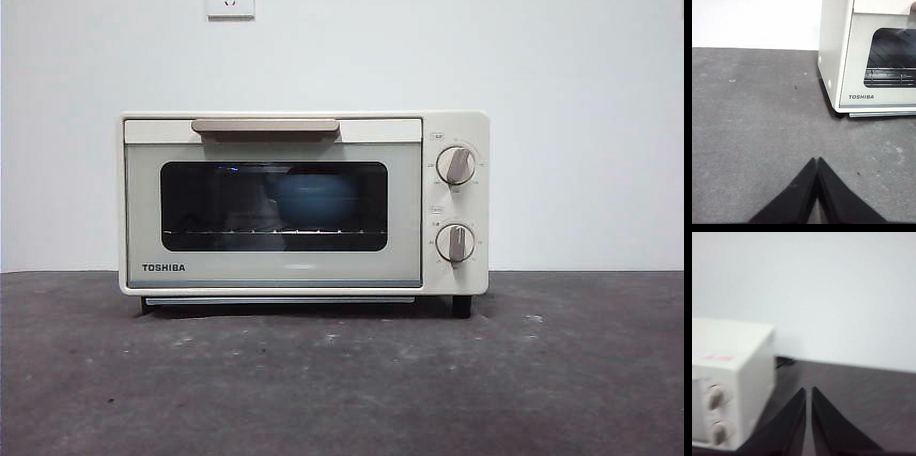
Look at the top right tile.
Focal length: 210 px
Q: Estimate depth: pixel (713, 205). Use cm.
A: The range from the camera to pixel (713, 205) is 23.1 centimetres.
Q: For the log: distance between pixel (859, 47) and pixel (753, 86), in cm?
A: Going straight from pixel (859, 47) to pixel (753, 86) covers 26.6 centimetres.
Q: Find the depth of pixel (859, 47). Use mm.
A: Pixel (859, 47) has a depth from the camera of 286 millimetres.
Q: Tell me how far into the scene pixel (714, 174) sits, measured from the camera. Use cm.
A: The distance between the lens and pixel (714, 174) is 26.6 centimetres.
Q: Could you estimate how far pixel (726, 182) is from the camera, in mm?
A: The distance between the lens and pixel (726, 182) is 256 millimetres.
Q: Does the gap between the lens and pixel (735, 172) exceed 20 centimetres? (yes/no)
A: Yes.
